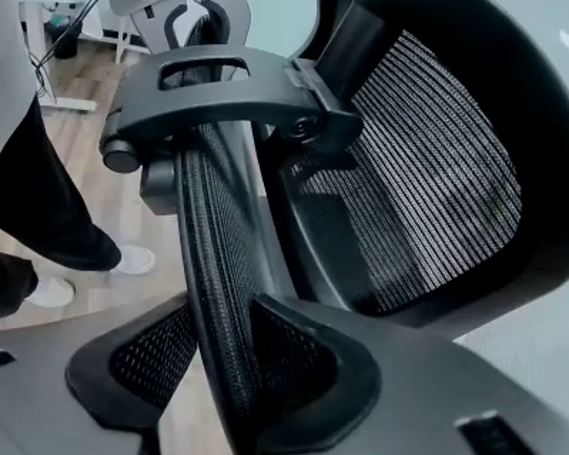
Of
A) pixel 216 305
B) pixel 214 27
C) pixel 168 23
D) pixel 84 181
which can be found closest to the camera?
pixel 216 305

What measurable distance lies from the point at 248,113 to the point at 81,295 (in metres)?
0.864

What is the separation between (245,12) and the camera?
130mm

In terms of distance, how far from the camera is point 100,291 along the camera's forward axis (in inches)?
23.26

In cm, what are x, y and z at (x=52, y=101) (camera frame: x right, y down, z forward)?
(-110.0, -57.3, 53.0)

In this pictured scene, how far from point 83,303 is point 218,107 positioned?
0.857m

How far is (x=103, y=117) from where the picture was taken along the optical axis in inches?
29.29

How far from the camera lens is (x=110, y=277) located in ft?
2.056

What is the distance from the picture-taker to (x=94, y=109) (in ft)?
2.301

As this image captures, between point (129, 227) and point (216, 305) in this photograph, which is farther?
point (129, 227)

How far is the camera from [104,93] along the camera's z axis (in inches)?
30.59

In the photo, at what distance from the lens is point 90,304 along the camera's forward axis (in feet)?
1.822

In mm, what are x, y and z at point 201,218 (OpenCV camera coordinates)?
(-36, -3, 91)

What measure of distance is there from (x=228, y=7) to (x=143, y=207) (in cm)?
87.3

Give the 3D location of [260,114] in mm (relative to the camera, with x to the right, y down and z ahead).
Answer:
(-11, -60, 104)

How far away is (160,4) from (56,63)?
1.598 m

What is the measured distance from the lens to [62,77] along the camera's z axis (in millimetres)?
615

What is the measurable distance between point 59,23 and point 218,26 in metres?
1.576

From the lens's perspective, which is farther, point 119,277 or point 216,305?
point 119,277

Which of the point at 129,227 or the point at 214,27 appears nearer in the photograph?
the point at 214,27

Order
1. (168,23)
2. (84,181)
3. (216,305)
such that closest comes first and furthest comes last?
(216,305) < (168,23) < (84,181)

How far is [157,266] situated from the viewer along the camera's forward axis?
755 mm

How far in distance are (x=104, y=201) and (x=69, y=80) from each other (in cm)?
88.1
